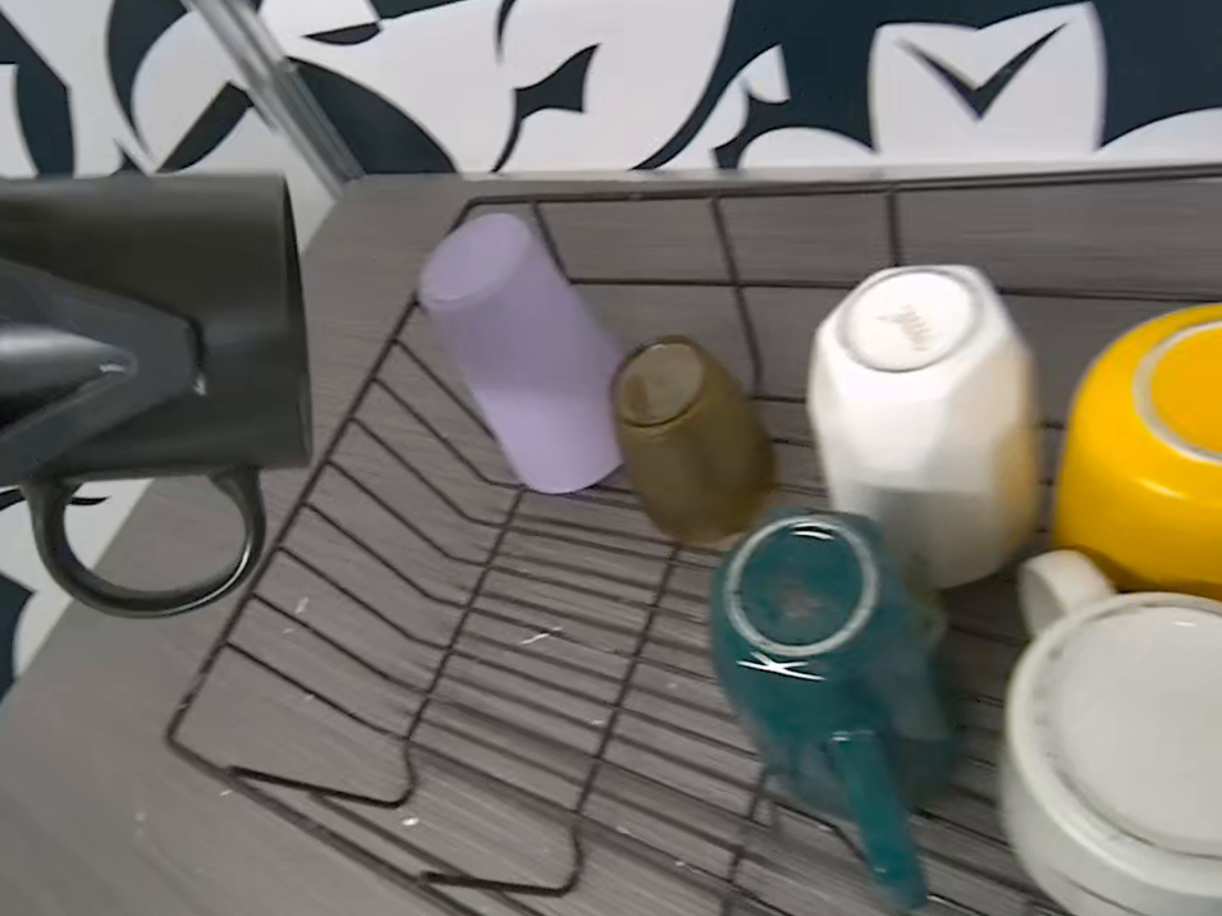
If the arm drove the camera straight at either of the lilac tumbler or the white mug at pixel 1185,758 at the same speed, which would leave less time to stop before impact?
the white mug
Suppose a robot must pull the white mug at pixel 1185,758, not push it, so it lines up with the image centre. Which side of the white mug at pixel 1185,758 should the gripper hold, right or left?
left
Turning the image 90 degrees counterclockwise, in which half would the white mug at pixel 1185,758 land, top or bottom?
top
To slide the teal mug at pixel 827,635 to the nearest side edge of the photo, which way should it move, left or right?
right
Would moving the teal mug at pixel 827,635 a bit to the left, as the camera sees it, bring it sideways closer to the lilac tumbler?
yes
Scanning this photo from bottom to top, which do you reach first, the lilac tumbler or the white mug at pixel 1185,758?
the white mug
